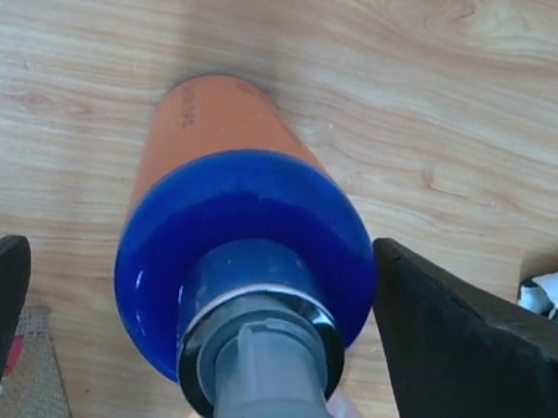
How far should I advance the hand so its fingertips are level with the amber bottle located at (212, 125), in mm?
23mm
